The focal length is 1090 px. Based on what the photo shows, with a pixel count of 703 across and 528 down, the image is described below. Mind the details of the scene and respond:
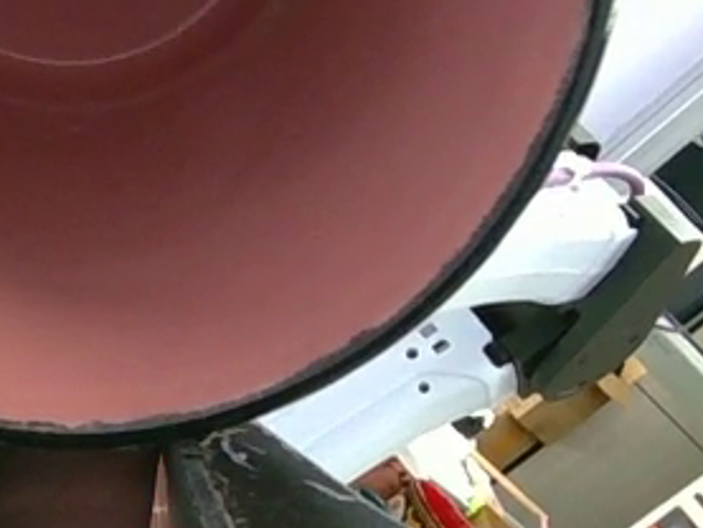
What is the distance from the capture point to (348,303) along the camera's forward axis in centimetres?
9.8

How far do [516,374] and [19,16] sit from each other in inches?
18.56

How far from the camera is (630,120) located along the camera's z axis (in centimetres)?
93.6

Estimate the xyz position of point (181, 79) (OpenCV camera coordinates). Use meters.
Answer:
(-0.020, -0.022, 0.129)

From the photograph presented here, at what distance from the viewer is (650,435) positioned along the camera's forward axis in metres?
4.437

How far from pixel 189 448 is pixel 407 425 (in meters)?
0.476

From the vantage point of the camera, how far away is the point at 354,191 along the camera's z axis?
0.106 meters

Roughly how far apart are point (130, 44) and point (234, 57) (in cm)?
1.4

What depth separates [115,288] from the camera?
0.106 meters

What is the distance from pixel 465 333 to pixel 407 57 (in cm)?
46.0

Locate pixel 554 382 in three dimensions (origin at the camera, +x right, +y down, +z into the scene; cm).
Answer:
(9.3, 5.6, 57.0)

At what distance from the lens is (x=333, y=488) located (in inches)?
3.64

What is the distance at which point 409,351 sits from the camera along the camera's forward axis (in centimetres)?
56.3

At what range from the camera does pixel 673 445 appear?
14.462ft

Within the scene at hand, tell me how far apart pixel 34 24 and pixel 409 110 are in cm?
5.0

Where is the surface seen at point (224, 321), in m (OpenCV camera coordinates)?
(-0.012, 0.005, 0.101)

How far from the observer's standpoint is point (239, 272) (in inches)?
4.15
